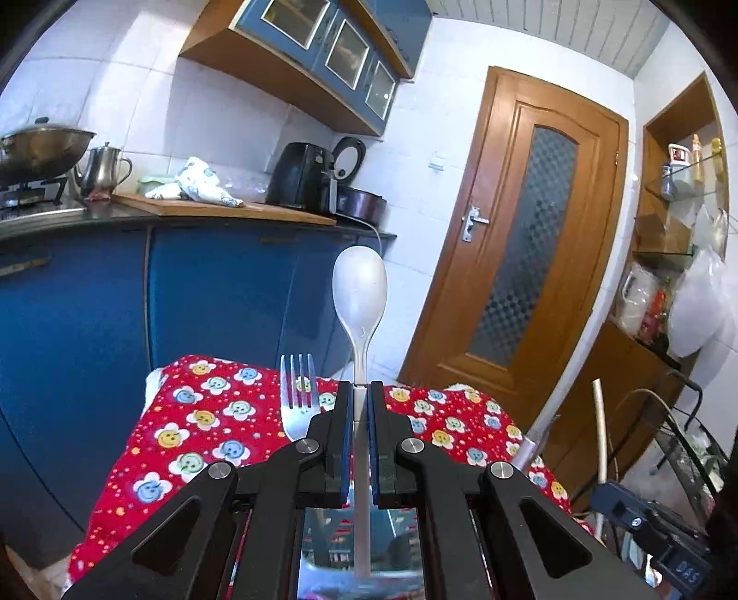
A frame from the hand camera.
the pale spoon at (x=360, y=295) distance from viewpoint - 5 inches
range the wooden door at (x=530, y=258) to the fork at (x=299, y=396) - 54 inches
the wooden door at (x=530, y=258) observed depth - 47 inches
